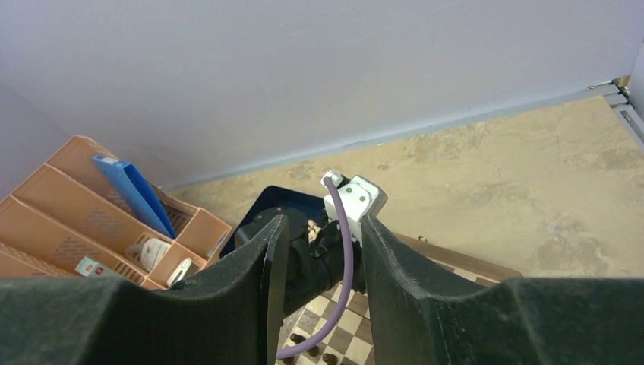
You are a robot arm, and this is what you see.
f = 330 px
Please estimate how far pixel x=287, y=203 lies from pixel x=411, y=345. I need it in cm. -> 65.9 cm.
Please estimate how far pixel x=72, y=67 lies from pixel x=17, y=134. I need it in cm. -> 21.2 cm.
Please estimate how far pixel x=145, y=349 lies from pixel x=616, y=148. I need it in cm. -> 67.8 cm.
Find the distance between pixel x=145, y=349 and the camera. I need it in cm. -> 3.9 cm.
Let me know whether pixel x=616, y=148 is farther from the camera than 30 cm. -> Yes.
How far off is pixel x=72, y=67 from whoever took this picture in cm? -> 66.5 cm.
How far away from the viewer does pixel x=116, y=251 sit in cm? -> 79.2 cm.
